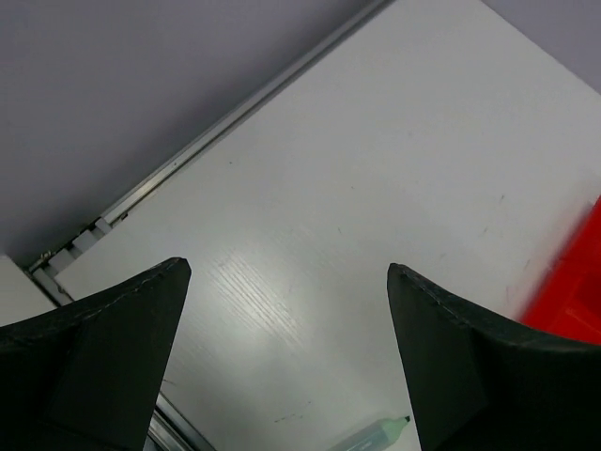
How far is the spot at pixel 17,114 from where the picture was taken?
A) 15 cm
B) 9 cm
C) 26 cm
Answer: C
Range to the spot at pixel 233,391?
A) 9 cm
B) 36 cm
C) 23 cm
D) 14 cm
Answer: B
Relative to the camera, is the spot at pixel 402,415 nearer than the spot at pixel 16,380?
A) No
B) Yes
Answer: A
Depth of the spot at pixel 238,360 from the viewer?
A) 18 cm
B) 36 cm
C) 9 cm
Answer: B
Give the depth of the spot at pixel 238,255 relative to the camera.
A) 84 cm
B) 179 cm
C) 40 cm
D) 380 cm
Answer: C
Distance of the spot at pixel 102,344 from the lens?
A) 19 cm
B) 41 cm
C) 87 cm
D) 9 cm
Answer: D
